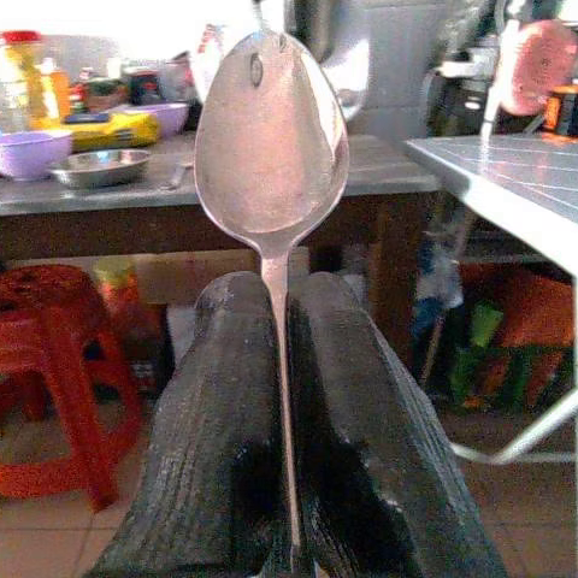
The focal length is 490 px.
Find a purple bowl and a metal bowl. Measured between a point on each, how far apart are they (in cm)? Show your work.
Purple bowl: pixel (18, 155), depth: about 73.2 cm
Metal bowl: pixel (84, 177), depth: about 66.9 cm
Gap in the image plane: about 12.7 cm
Depth gap = 73.2 - 66.9 = 6.3 cm
Distance = sqrt(gap in the image plane^2 + depth gap^2) = sqrt(12.7^2 + 6.3^2) = 14.2 cm
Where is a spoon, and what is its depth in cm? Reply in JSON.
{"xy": [272, 145], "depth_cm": 12.1}
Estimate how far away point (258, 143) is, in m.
0.122
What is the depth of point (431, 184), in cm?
61.7
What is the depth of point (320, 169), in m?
0.119
